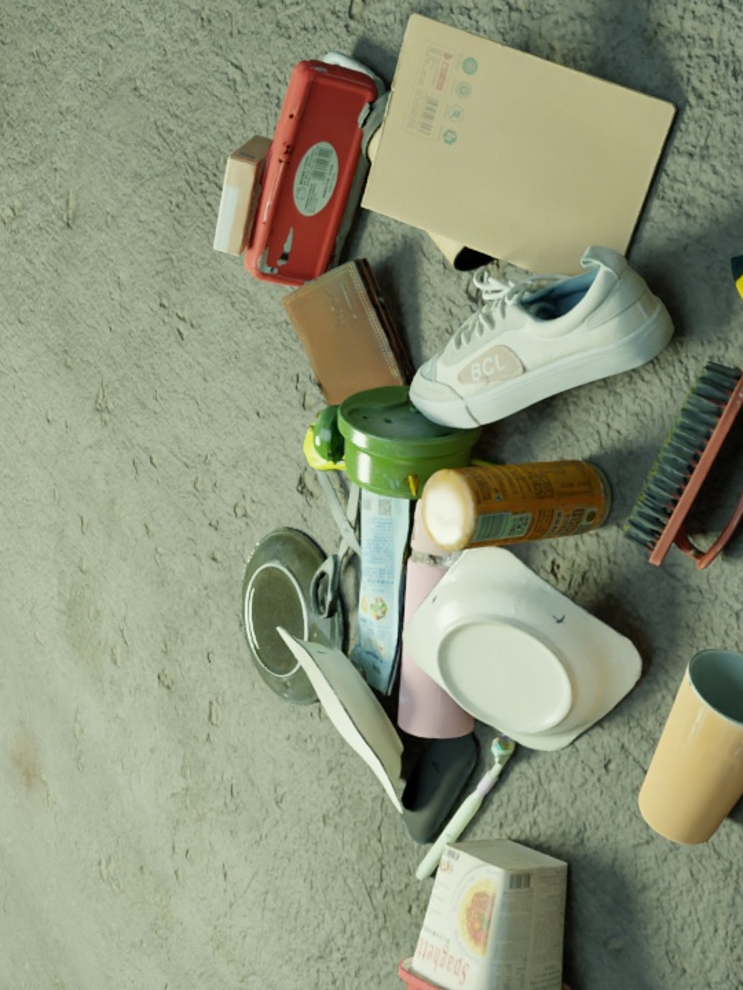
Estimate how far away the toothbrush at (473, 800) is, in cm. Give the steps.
Opposite edges: (508, 738), (424, 879)
Real size parallel to the image plane: about 14.2 cm
Apparent size = sqrt((508 - 424)^2 + (879 - 738)^2) = 164 px
Focal length: about 1260 px
Depth = focal length * real size / apparent size = 1260 * 14.2 / 164 = 109.1 cm
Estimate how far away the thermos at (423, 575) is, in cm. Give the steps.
Opposite edges: (421, 501), (420, 738)
Real size parallel to the image plane: about 19.5 cm
Apparent size = sqrt((421 - 420)^2 + (738 - 501)^2) = 237 px
Depth = focal length * real size / apparent size = 1260 * 19.5 / 237 = 103.7 cm
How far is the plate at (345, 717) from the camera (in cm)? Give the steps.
Opposite edges: (282, 627), (404, 812)
Real size parallel to the image plane: about 19.7 cm
Apparent size = sqrt((404 - 282)^2 + (812 - 627)^2) = 222 px
Depth = focal length * real size / apparent size = 1260 * 19.7 / 222 = 111.8 cm
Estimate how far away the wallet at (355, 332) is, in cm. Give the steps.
Opposite edges: (348, 261), (402, 384)
Real size parallel to the image plane: about 12.0 cm
Apparent size = sqrt((402 - 348)^2 + (384 - 261)^2) = 134 px
Depth = focal length * real size / apparent size = 1260 * 12.0 / 134 = 112.8 cm
